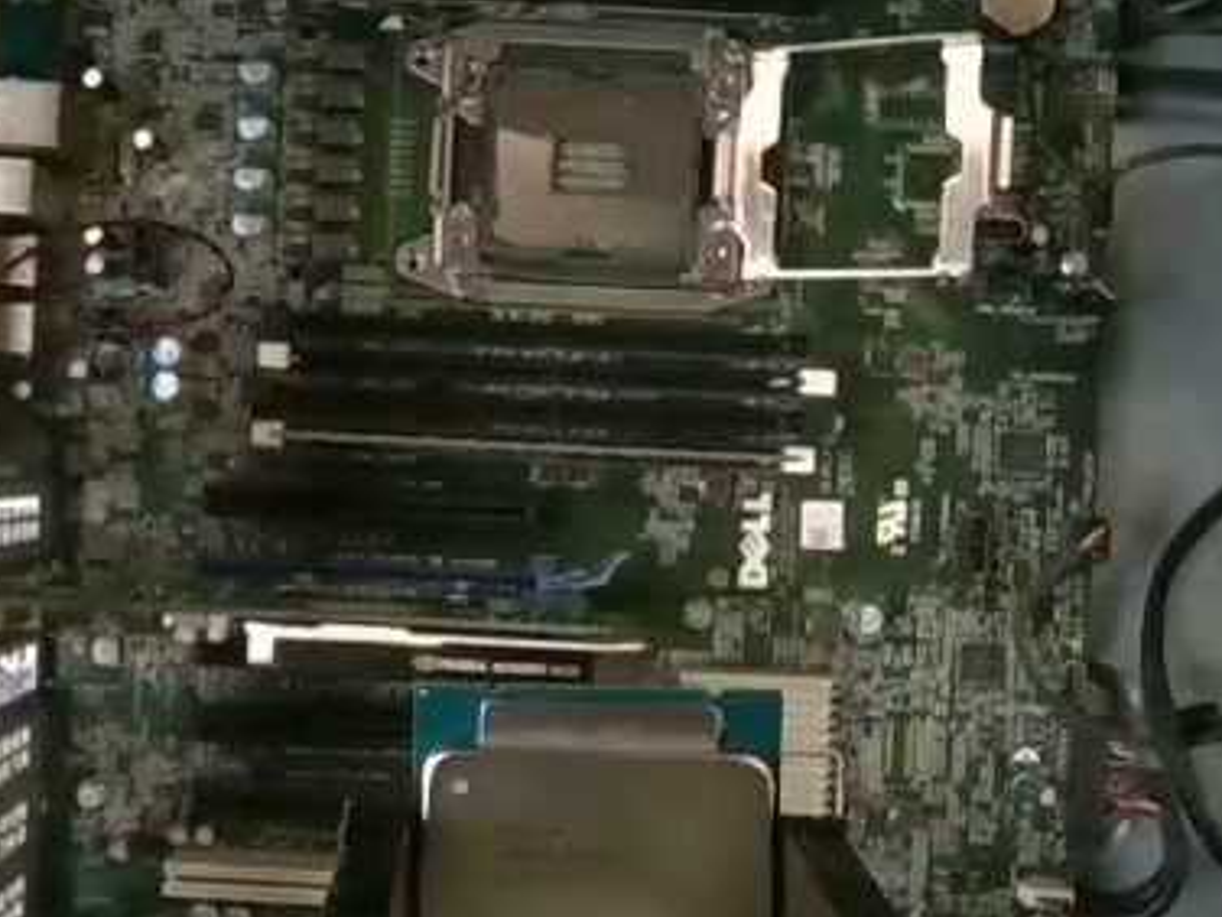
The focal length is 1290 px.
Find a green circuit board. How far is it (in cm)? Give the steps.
Position in the image: (801, 473)
Opposite edges: (50, 399), (1093, 399)
Apparent size = 1093 - 50 = 1043 px
Actual size ≈ 28.8 cm
Depth = focal length × actual size / apparent size = 1290 × 28.8 / 1043 = 35.6 cm
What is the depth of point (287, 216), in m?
0.352
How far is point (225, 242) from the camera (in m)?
0.353
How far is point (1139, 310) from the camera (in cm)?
36.8
